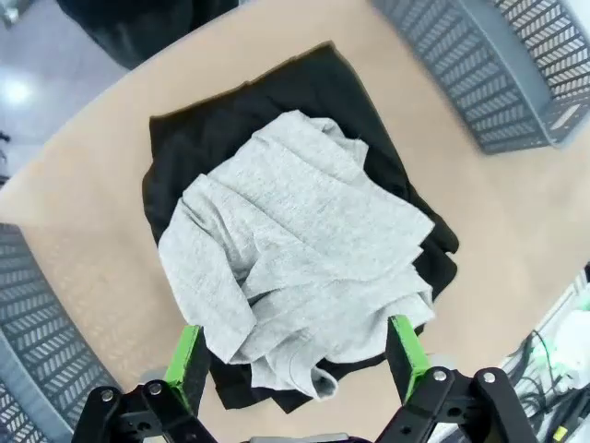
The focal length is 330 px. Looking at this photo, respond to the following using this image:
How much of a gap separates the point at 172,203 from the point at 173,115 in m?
0.120

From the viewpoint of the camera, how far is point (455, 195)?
37.3 cm

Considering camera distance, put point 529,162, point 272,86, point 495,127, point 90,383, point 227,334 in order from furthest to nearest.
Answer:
point 529,162 > point 495,127 > point 90,383 > point 272,86 > point 227,334

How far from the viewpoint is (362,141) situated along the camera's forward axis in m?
0.233

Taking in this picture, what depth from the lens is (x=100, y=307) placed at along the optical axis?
337mm

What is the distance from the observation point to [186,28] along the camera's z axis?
0.494 meters

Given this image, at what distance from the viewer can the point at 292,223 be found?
20.6 cm

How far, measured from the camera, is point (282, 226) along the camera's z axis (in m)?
0.207

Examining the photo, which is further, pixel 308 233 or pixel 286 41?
pixel 286 41

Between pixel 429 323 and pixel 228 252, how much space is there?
282mm

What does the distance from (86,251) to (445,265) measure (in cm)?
38.1

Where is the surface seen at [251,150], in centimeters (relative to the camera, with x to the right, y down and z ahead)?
(-2.8, -4.7, 21.5)

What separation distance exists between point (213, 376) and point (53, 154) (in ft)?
1.074

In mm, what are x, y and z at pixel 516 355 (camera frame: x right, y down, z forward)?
(459, 273, 541)

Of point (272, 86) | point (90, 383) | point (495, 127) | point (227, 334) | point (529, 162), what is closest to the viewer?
point (227, 334)

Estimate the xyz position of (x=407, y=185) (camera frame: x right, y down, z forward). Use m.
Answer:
(0.086, -0.029, 0.243)

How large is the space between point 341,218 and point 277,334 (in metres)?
0.089

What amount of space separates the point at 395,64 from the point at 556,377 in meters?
0.726

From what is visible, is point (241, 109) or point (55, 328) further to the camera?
point (55, 328)

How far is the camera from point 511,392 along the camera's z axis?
0.077 meters

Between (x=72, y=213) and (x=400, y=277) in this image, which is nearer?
(x=400, y=277)

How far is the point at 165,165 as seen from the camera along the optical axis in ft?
0.776

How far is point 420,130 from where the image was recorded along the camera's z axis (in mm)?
368
